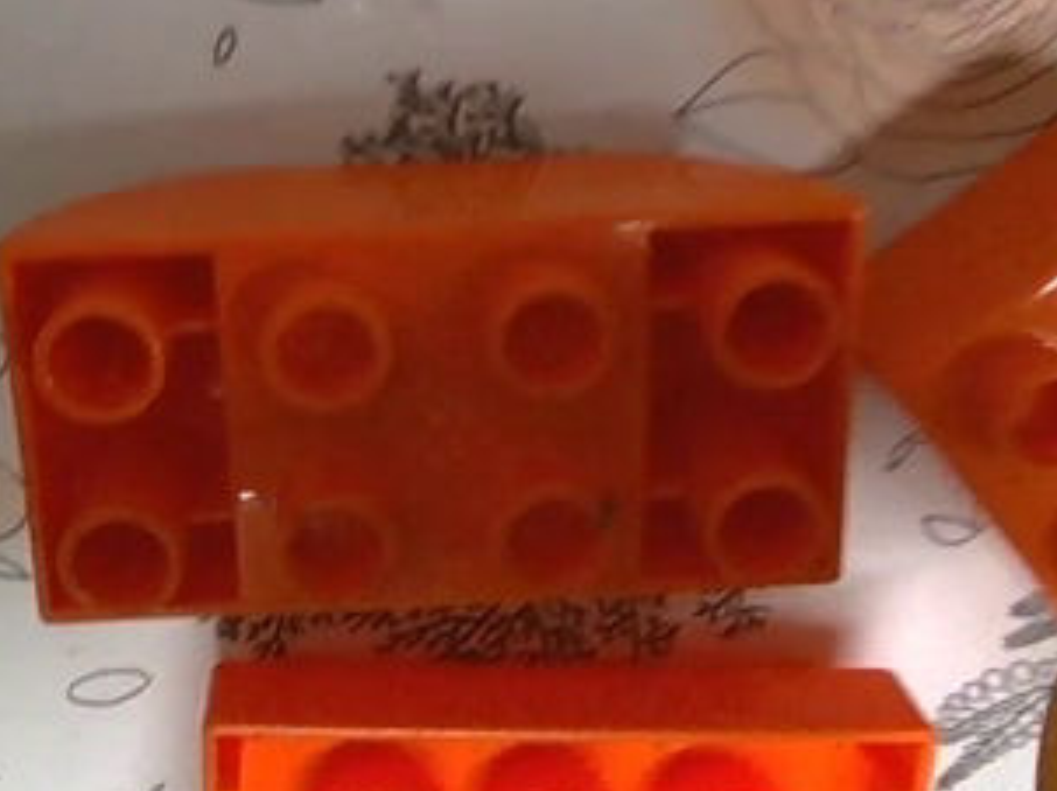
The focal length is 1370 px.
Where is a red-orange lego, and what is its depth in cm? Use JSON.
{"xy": [477, 379], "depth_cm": 10.0}
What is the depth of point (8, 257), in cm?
9.8
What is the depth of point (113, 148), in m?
0.116
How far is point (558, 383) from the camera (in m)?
0.097
